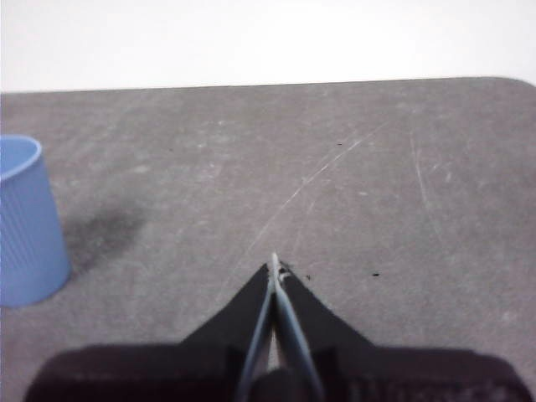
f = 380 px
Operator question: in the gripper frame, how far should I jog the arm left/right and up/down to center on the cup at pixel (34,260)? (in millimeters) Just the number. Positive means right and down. -162, 59
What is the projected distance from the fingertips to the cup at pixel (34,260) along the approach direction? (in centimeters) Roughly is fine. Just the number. 11
